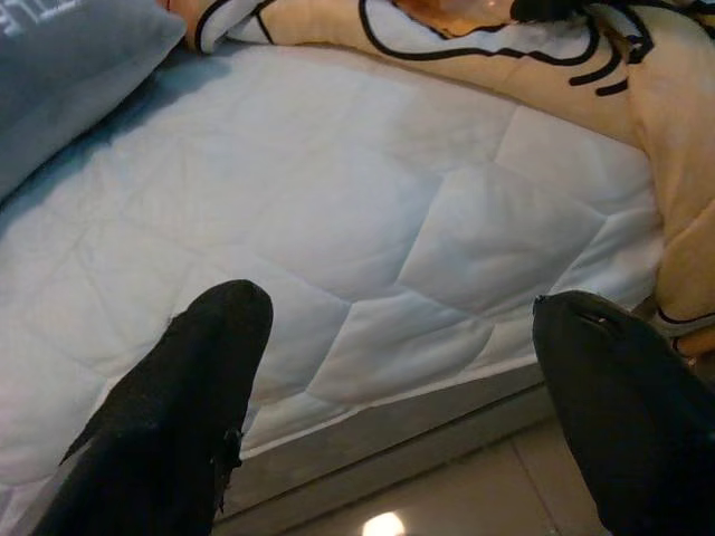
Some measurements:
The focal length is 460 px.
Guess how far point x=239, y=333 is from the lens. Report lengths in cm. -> 8.5
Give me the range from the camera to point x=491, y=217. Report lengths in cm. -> 30.8
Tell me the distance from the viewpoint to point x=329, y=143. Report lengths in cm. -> 34.8
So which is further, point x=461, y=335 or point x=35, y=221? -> point x=35, y=221
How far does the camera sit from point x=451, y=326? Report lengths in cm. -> 33.1
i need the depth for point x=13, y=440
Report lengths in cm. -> 32.1
